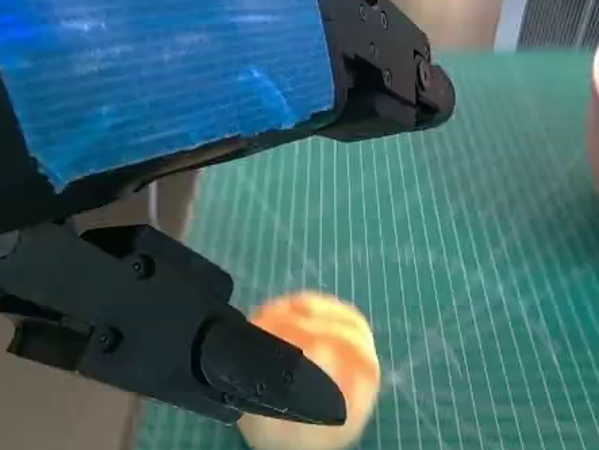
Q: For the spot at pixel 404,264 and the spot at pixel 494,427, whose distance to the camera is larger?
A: the spot at pixel 404,264
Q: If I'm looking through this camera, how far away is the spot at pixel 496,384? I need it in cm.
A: 25.5 cm
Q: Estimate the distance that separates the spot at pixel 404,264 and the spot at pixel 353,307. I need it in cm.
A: 4.5 cm
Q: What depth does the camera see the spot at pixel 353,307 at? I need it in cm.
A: 29.3 cm
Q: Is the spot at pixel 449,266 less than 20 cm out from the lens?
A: nope
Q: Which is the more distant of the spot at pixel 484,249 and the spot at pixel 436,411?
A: the spot at pixel 484,249
